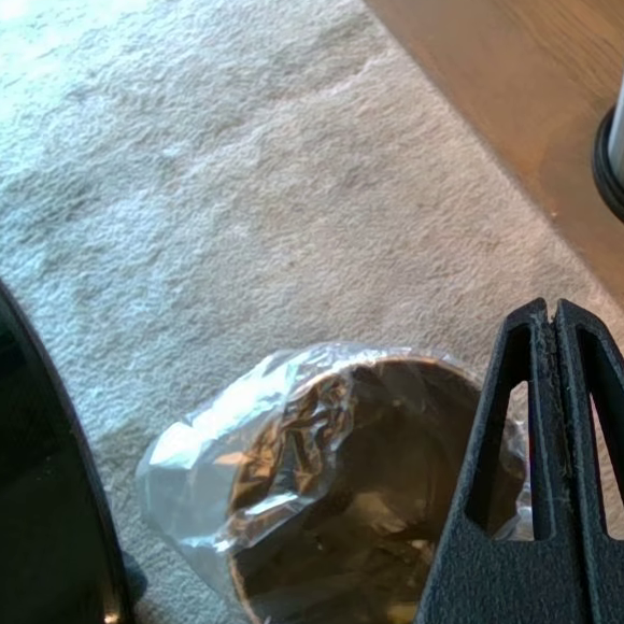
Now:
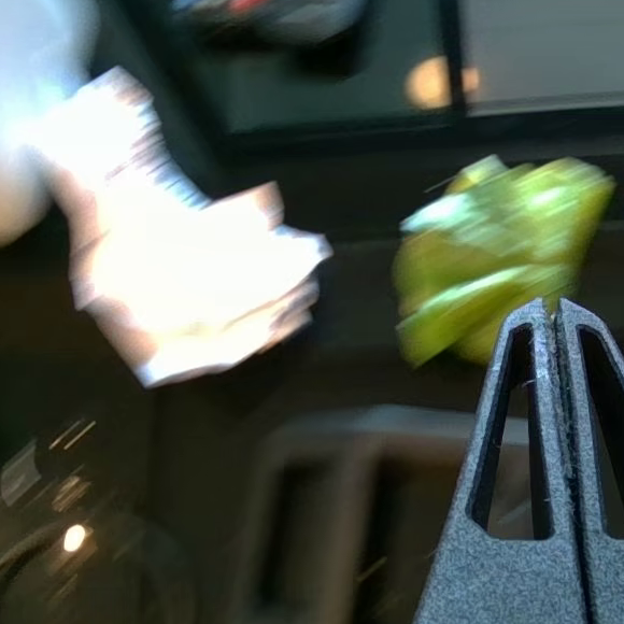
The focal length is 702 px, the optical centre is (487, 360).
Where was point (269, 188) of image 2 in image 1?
out of view
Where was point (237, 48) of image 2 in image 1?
out of view
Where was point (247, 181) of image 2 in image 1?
out of view
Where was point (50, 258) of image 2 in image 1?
out of view
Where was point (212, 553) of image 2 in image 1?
out of view
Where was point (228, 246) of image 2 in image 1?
out of view
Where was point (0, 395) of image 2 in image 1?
out of view
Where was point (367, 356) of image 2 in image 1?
out of view
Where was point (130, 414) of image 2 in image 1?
out of view
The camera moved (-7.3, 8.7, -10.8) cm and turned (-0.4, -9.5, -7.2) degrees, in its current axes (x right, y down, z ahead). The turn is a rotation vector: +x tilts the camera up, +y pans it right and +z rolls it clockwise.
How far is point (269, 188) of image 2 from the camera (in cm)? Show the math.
In image 1: out of view, so can't triangulate
Depth by eye ≈ 35.1 cm
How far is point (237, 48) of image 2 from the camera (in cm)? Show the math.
In image 1: out of view, so can't triangulate
Depth by eye ≈ 38.7 cm
